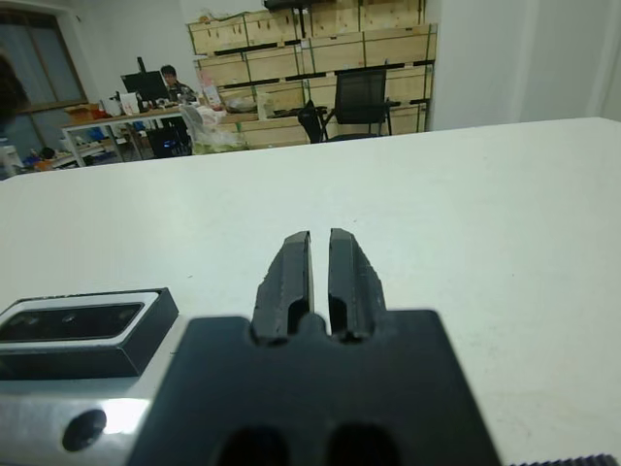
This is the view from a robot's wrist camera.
(1) From this vantage point, how far off is the spot at pixel column 574, row 33?
Solution: Roughly 183.3 centimeters from the viewpoint.
(2) Compare the depth of the spot at pixel column 376, row 110 and the spot at pixel column 181, row 194. Which is farther?
Solution: The spot at pixel column 376, row 110, I'd say.
(3) Say the depth of the spot at pixel column 456, row 87.
Solution: About 222.1 centimeters.
(4) Identify whichever of the spot at pixel column 99, row 358 and the spot at pixel column 316, row 203 lies farther from the camera.
Solution: Probably the spot at pixel column 316, row 203.
(5) Is the spot at pixel column 60, row 345 out past 6 centimeters from the camera? (Y/N)
Solution: Y.
(6) How far from the spot at pixel column 316, row 203 is the spot at pixel column 99, row 358?
Solution: 24.6 centimeters
(7) How distant is the spot at pixel column 456, row 87 from the spot at pixel column 181, row 194?
Solution: Just about 248.8 centimeters.
